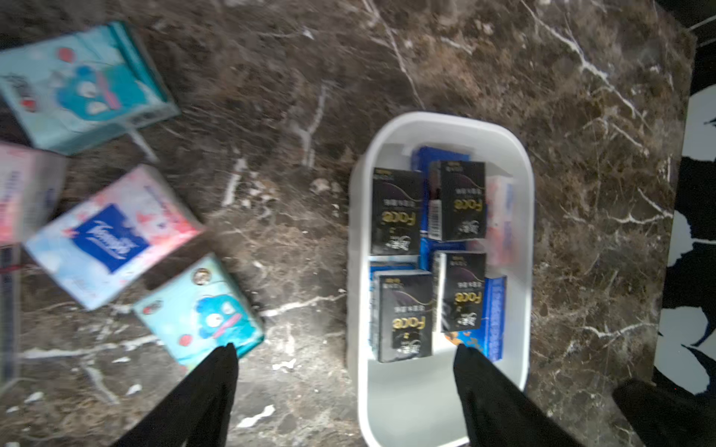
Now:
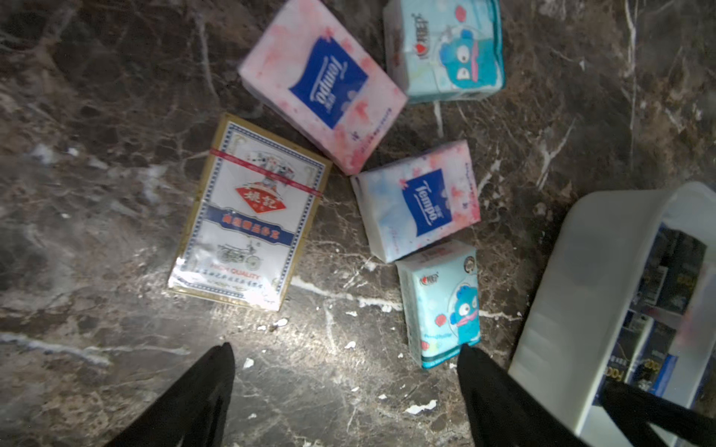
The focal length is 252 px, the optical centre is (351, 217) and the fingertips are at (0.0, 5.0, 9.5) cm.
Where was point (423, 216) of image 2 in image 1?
[109, 254]
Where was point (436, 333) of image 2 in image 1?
[188, 353]
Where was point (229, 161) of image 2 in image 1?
out of view
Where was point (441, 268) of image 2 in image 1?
[164, 293]
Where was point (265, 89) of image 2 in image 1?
out of view
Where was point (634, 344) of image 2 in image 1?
[436, 284]
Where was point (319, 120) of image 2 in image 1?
out of view
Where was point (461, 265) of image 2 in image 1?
[190, 281]
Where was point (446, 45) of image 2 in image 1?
[60, 89]
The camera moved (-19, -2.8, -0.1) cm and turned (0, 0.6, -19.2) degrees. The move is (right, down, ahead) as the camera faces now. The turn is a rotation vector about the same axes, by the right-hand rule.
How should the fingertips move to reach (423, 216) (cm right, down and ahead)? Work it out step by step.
In image 1: (109, 254)
Lens distortion: small
Without the rotation = (109, 254) rotated by (0, -0.6, 19.2) degrees = (105, 171)
Shift in x = 105 - 423 = -318 px
Pixels from centre = 105 - 351 = -246 px
Depth = (focal length * move right - pixels from centre * move ahead) / shift = (252 * (-19) - (-246) * (-0.1)) / (-318) = (-4788 - 24.6) / (-318) = -4812.6 / (-318) = 15.1 cm
Right of the camera = (x - centre x) * depth / focal length = (423 - 351) * 15.1 / 252 = 4.3 cm
Down from the camera = (y - centre y) * depth / focal length = (216 - 217) * 15.1 / 252 = -0.1 cm
Offset = (right, down, depth) - fingertips = (4.3, -0.1, 15.1) - (0.0, 5.0, 9.5) = (4.3, -5.1, 5.6) cm
Would the fingertips close on that exact spot? no
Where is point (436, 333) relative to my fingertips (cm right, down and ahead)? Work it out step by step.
In image 1: (188, 353)
Lens distortion: small
Without the rotation = (188, 353) rotated by (0, -0.6, 19.2) degrees = (148, 292)
Shift in x = 148 - 436 = -288 px
Pixels from centre = 148 - 351 = -203 px
Depth = (focal length * move right - pixels from centre * move ahead) / shift = (252 * (-19) - (-203) * (-0.1)) / (-288) = (-4788 - 20.3) / (-288) = -4808.3 / (-288) = 16.7 cm
Right of the camera ~ 5.7 cm
Down from the camera ~ 7.2 cm
Offset = (right, down, depth) - fingertips = (5.7, 7.2, 16.7) - (0.0, 5.0, 9.5) = (5.7, 2.2, 7.2) cm
Would the fingertips close on that exact spot? no
